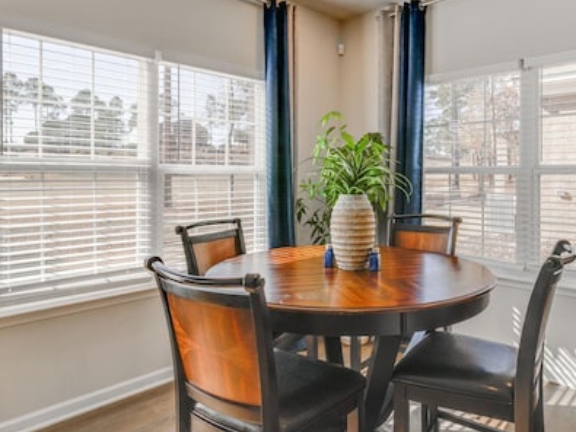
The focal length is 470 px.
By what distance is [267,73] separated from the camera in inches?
136

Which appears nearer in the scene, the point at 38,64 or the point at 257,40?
the point at 38,64

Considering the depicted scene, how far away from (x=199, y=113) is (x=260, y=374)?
2.28 meters

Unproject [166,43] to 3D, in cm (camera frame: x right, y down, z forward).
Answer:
(-74, -109, 302)

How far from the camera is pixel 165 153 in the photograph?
123 inches

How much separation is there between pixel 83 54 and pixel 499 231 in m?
2.82

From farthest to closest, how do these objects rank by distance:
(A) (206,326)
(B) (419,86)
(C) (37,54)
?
(B) (419,86), (C) (37,54), (A) (206,326)

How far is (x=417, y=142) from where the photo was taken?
338 cm

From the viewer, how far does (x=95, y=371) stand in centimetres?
287

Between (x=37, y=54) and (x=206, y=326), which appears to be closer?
(x=206, y=326)

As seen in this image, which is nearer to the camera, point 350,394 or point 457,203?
point 350,394

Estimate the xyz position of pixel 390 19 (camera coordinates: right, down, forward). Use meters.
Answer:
(0.81, -1.56, 3.59)

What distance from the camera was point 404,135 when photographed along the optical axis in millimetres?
3469

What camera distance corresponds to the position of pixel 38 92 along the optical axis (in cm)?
260

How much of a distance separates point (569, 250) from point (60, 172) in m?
2.51

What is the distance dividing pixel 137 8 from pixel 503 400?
9.18 feet

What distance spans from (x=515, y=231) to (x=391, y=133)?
1.17 meters

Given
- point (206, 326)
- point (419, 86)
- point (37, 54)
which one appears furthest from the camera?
point (419, 86)

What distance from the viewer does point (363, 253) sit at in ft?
6.82

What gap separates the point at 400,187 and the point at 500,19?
134 cm

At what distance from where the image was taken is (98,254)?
2.89 metres

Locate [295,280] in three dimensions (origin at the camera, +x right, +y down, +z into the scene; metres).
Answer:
(0.04, 0.26, 1.93)

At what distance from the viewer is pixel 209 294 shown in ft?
4.49
